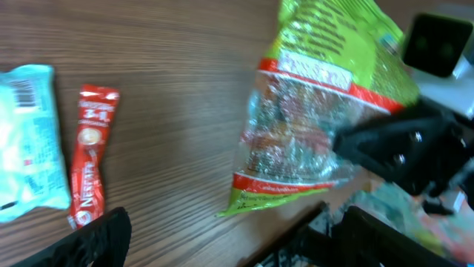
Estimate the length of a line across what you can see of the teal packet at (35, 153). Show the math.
Actual size ≈ 12.5 cm
Edges: (35, 64), (35, 207)
Size in the image = 207 − 64 = 143 px
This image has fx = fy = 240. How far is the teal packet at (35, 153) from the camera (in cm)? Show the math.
Distance = focal length × actual size ÷ size in the image = 240 × 12.5 ÷ 143 = 21.0 cm
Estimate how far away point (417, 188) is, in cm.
18.8
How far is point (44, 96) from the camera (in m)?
0.205
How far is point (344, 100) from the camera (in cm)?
15.5
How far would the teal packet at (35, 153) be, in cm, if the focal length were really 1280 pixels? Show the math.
Distance = focal length × actual size ÷ size in the image = 1280 × 12.5 ÷ 143 = 111.9 cm
